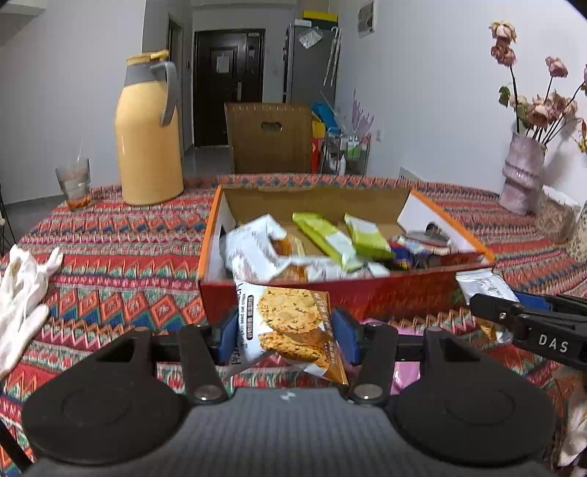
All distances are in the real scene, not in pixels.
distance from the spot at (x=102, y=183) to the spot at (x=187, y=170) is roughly 1.2 m
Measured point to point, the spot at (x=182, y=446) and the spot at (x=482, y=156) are 1.2 m apart.
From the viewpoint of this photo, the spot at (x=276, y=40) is 3.6 m away.
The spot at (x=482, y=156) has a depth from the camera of 0.9 m.
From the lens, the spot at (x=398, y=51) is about 1.4 m away.
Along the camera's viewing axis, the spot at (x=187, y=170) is 3.3 m out.
